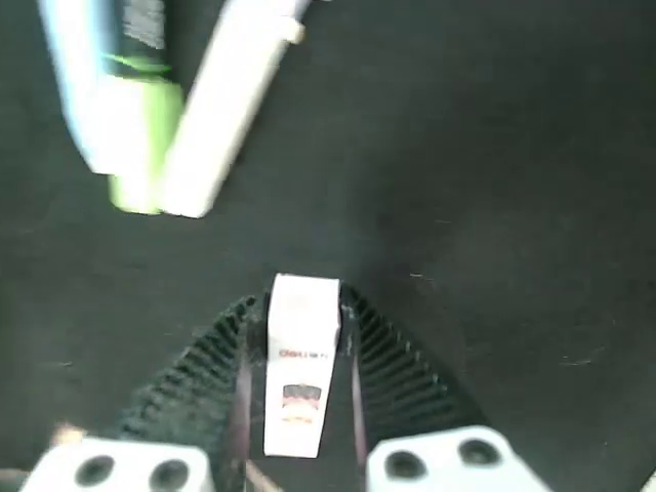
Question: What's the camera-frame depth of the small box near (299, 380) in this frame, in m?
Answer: 0.129 m

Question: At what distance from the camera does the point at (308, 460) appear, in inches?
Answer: 8.1 in

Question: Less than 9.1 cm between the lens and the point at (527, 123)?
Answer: No

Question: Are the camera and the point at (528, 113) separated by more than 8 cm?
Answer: Yes

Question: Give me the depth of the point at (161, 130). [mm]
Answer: 128 mm

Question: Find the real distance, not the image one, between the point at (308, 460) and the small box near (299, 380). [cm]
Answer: 9.6 cm

